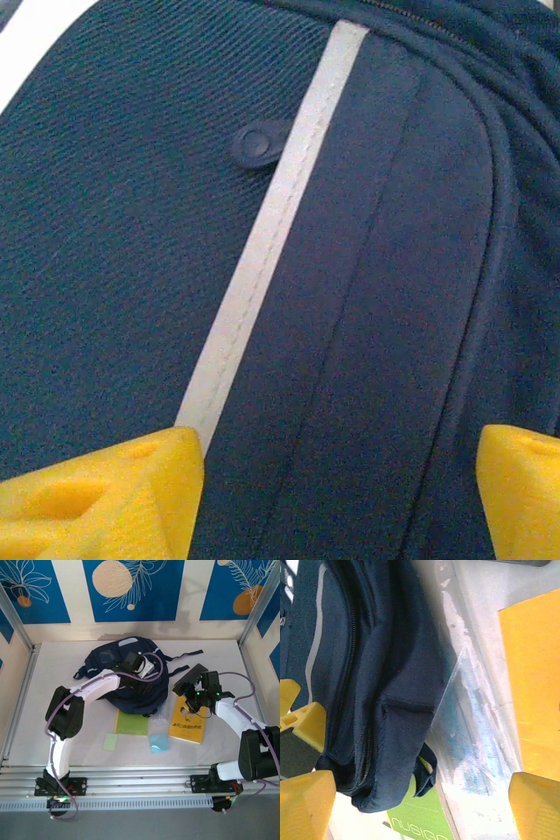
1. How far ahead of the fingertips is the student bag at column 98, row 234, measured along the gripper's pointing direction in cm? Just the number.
5
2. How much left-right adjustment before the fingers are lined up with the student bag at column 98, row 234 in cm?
left 7
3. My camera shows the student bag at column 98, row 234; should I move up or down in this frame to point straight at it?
up
